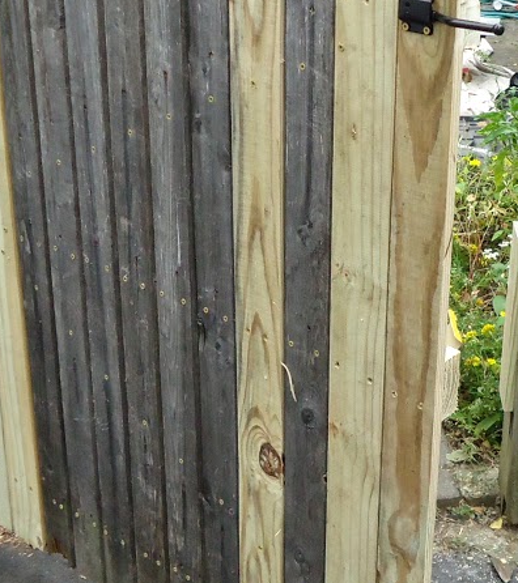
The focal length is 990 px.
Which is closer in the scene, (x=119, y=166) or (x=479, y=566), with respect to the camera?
(x=119, y=166)

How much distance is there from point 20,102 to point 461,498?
2034 mm

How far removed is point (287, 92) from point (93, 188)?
787mm

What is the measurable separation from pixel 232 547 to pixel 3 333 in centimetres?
103

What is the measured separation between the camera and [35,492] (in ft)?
10.8

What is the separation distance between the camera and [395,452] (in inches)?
85.1

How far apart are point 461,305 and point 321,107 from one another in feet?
8.53

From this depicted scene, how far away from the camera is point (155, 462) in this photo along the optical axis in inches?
111

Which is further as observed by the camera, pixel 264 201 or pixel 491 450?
pixel 491 450

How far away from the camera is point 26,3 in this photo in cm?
263

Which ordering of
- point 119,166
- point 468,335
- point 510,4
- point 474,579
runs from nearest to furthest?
point 119,166, point 474,579, point 468,335, point 510,4

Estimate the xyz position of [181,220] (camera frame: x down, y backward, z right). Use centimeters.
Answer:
(-18, -244, -19)

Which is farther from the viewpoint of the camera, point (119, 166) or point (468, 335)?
point (468, 335)

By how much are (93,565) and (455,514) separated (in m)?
1.26

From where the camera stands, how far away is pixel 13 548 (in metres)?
3.48

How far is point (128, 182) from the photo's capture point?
255 centimetres

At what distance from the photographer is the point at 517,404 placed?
324 centimetres

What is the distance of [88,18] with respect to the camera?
2467 millimetres

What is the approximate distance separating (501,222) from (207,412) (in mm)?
2940

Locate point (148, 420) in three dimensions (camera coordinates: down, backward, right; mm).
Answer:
(354, -2779, -304)

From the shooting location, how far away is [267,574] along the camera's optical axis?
8.44 feet

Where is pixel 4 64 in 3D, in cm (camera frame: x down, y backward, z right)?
(-64, -278, -72)

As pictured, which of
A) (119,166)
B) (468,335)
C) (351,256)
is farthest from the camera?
(468,335)
